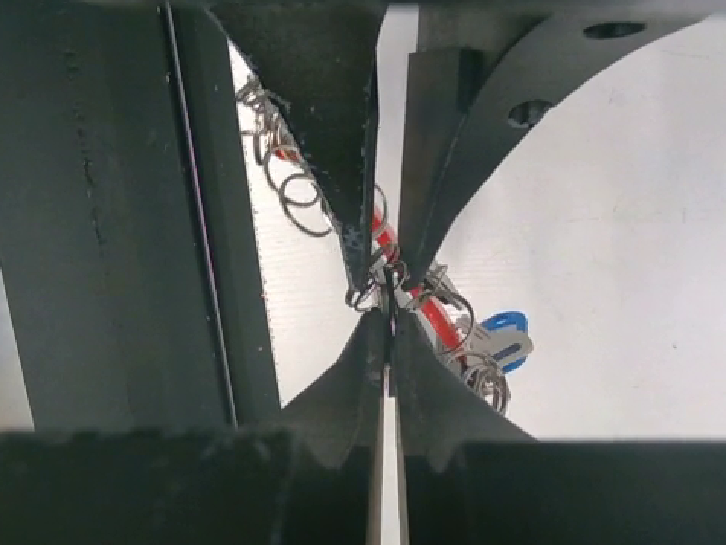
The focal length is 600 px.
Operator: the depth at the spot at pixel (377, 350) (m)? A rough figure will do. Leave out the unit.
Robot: 0.12
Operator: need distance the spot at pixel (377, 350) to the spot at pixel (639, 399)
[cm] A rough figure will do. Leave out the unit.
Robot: 33
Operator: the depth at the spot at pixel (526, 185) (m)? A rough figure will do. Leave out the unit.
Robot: 0.36
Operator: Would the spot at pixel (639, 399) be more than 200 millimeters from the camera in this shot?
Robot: yes
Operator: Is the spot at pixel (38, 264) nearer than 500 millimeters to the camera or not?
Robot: yes
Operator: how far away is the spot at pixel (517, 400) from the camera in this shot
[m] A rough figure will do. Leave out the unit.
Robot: 0.39
